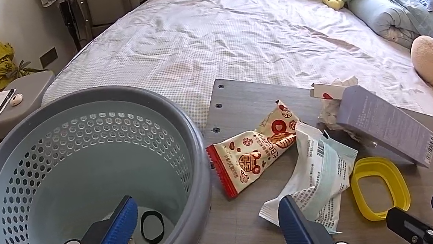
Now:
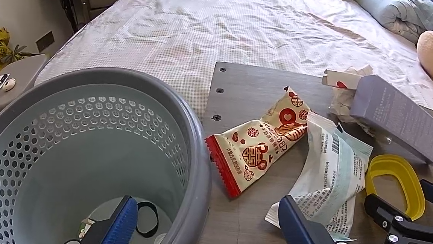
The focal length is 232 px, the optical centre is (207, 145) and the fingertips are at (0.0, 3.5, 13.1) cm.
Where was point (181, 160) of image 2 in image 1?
[185, 168]
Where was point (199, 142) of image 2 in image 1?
[201, 151]
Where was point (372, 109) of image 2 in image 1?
[355, 116]
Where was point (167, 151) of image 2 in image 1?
[171, 161]
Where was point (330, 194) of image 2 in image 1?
[315, 192]
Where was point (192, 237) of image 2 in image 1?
[195, 232]
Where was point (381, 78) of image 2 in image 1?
[365, 88]
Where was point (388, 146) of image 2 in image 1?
[374, 149]
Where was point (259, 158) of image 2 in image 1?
[253, 163]
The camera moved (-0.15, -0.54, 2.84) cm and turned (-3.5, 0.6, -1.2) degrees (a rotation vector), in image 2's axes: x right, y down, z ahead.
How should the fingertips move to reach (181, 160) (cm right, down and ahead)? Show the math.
In image 1: (185, 168)
Lens distortion: small
Corrected for the turn = (185, 168) rotated by (3.5, -0.6, 1.2) degrees = (182, 153)
Shift in y = 153 - 160 = -7 px, too small to triangulate
Depth ≈ 22.5 cm
Right of the camera = (x - centre x) · depth / focal length = (181 - 207) · 22.5 / 232 = -2.5 cm
Down from the camera = (y - centre y) · depth / focal length = (160 - 145) · 22.5 / 232 = 1.5 cm
Offset = (right, down, depth) - fingertips = (-2.5, 1.5, 22.5) - (0.0, 3.5, 13.1) = (-2.5, -2.0, 9.4) cm
If I closed now, would that point be between the fingertips? no
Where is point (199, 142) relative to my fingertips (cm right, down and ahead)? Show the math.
In image 1: (201, 151)
Lens distortion: small
Corrected for the turn = (201, 151) rotated by (3.5, -0.6, 1.2) degrees = (199, 137)
Shift in y = 137 - 142 = -5 px, too small to triangulate
Depth ≈ 17.8 cm
Right of the camera = (x - centre x) · depth / focal length = (199 - 207) · 17.8 / 232 = -0.6 cm
Down from the camera = (y - centre y) · depth / focal length = (142 - 145) · 17.8 / 232 = -0.2 cm
Offset = (right, down, depth) - fingertips = (-0.6, -0.2, 17.8) - (0.0, 3.5, 13.1) = (-0.6, -3.7, 4.7) cm
If I closed now, would that point be between the fingertips? no
